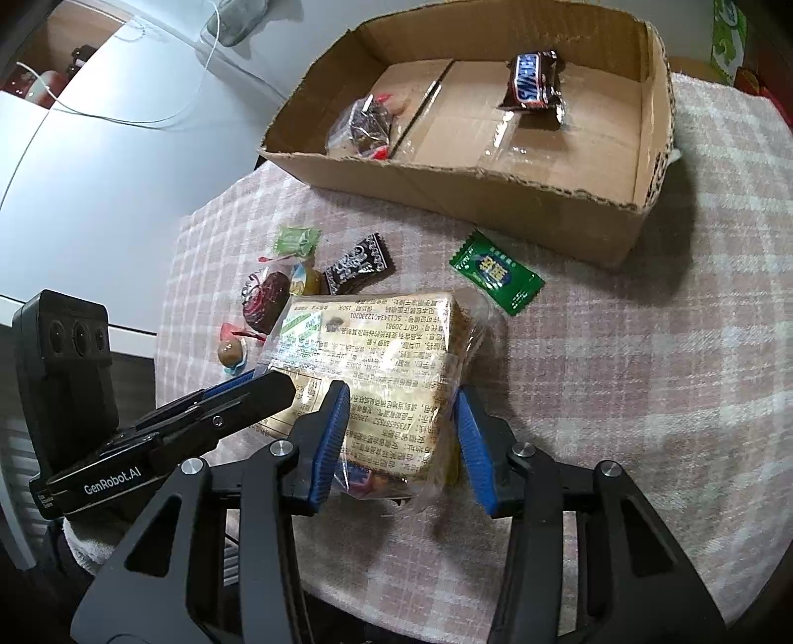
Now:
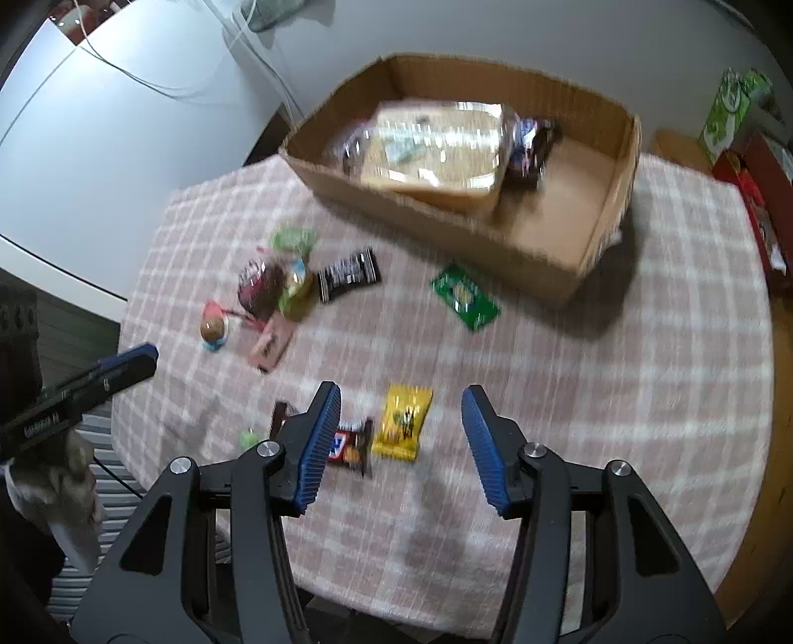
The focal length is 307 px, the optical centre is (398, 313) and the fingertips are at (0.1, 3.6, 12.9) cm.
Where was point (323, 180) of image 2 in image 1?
[307, 166]
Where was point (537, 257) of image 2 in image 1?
[577, 195]
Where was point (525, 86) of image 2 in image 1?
[513, 15]
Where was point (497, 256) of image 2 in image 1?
[525, 207]
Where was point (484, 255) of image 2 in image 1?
[509, 213]
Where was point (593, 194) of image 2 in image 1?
[624, 119]
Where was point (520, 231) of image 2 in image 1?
[549, 176]
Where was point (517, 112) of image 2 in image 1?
[512, 48]
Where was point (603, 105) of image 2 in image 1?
[605, 15]
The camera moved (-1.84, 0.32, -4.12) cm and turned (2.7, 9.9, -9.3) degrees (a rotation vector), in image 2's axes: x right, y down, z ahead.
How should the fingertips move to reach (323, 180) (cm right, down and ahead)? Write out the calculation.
Match in image 1: (307, 166)
Lens distortion: noticeable, but triangulation still works here
With the camera's turn undone = (307, 166) rotated by (-2.7, -9.9, 9.3) degrees = (274, 157)
Disparity in x = 274 - 323 = -49 px
Pixels from centre = 274 - 398 = -124 px
Depth = (focal length * move right - pixels from centre * move ahead) / disparity = (307 * (-1.84) - (-124) * (-4.12)) / (-49) = (-564.88 - 510.88) / (-49) = -1075.76 / (-49) = 22.0 cm
Right of the camera: about -5.9 cm
Down from the camera: about -10.4 cm
From the fingertips = (right, down, depth) - fingertips = (-5.9, -10.4, 22.0) - (0.1, 3.6, 12.9) = (-6.0, -14.0, 9.1) cm
Between the fingers? no
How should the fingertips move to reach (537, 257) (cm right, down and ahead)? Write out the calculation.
Match in image 1: (577, 195)
Lens distortion: too large to triangulate
Estimated depth: about 13.3 cm
Right of the camera: about 6.6 cm
Down from the camera: about -2.7 cm
From the fingertips = (right, down, depth) - fingertips = (6.6, -2.7, 13.3) - (0.1, 3.6, 12.9) = (6.5, -6.3, 0.4) cm
Between the fingers? no
